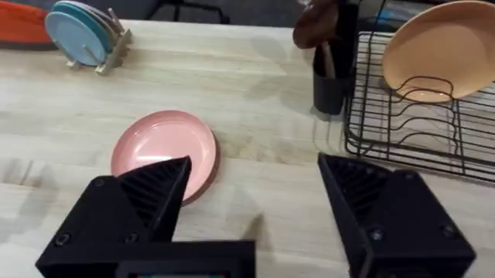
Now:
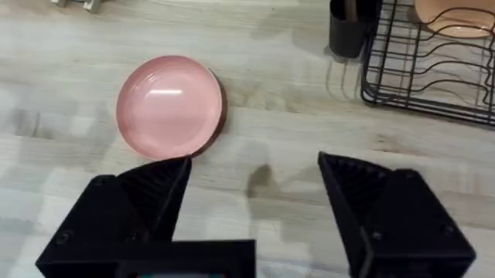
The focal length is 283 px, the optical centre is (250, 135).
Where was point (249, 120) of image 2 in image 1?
[241, 170]
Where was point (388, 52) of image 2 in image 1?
[366, 111]
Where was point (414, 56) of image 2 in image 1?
[389, 115]
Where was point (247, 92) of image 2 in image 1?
[239, 145]
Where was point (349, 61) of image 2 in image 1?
[333, 119]
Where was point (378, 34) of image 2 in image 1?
[356, 97]
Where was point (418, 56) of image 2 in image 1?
[392, 115]
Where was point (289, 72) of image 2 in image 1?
[279, 127]
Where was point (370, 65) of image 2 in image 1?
[352, 122]
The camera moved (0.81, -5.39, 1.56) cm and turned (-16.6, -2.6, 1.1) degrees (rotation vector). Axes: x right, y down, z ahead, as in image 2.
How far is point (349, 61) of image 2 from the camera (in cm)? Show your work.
Same point in image 1: (333, 119)
Lens distortion: small
With the camera's turn undone = (333, 119) rotated by (16.6, 2.6, -1.1) degrees = (352, 30)
Parallax in y = 30 - 61 = -31 px
Pixels from centre = 30 - 135 = -105 px
Depth = (focal length × move down - pixels from centre × move ahead) / parallax = (283 × (-5.39) - (-105) × 1.56) / (-31) = (-1525.37 - (-163.8)) / (-31) = -1361.57 / (-31) = 43.9 cm
